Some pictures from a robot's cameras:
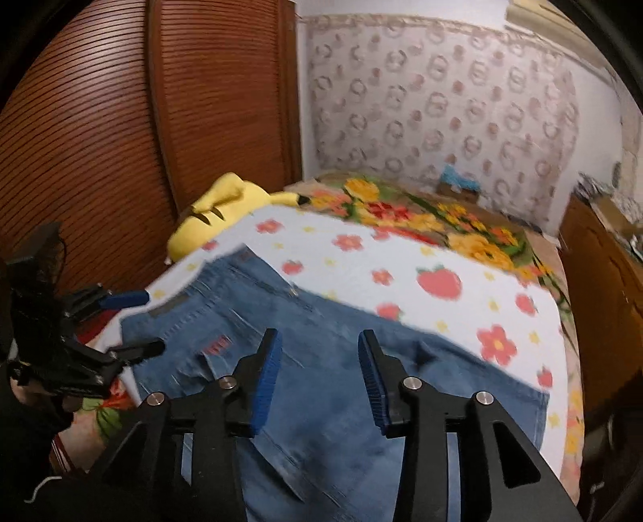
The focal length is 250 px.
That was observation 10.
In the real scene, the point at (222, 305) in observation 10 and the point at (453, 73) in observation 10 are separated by 2.142 metres, point to point.
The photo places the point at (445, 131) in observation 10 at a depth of 1.575 metres.
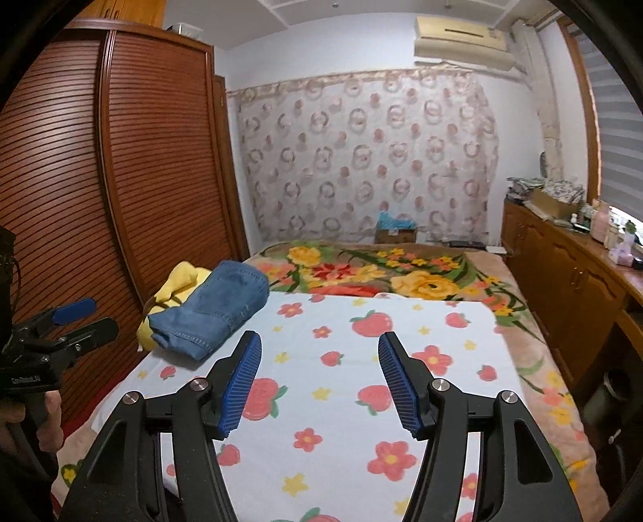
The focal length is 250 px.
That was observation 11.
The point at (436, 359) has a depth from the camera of 0.372 metres.
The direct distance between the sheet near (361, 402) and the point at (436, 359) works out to 0.148 metres.
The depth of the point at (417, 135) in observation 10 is 1.696 metres.
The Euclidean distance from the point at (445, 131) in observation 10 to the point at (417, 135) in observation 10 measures 0.233 metres.
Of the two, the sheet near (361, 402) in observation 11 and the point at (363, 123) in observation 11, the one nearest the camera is the sheet near (361, 402) in observation 11.
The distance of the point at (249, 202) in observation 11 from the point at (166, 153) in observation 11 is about 1.666 metres.
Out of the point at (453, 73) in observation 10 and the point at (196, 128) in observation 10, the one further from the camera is the point at (453, 73) in observation 10.
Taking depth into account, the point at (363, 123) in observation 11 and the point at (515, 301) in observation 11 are 1.796 metres apart.
